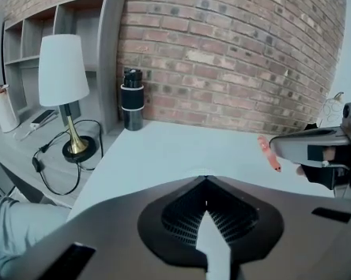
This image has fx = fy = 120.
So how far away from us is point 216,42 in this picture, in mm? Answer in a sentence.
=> Point 216,42 sits 372 mm from the camera.
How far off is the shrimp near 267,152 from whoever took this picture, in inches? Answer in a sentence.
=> In this image, the depth of the shrimp near 267,152 is roughly 5.1 in.
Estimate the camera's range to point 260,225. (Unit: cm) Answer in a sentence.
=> Point 260,225 sits 4.0 cm from the camera.
